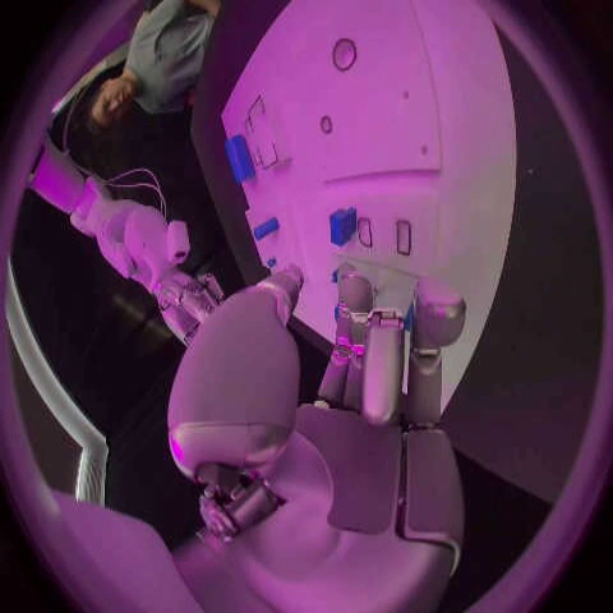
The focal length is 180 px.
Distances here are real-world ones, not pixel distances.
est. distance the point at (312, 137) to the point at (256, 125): 3.5 inches
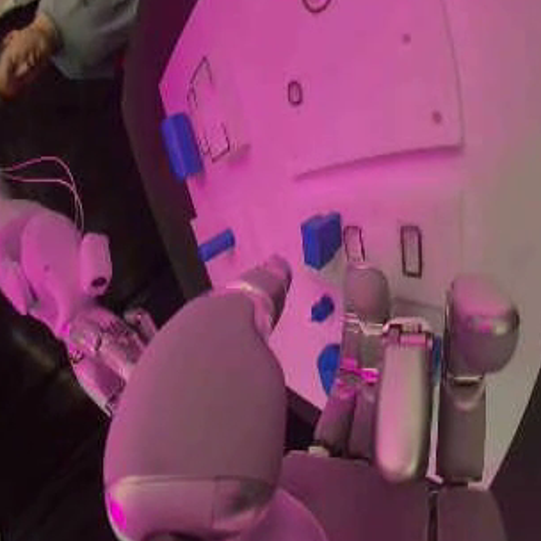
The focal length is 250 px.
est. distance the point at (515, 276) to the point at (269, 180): 6.8 inches
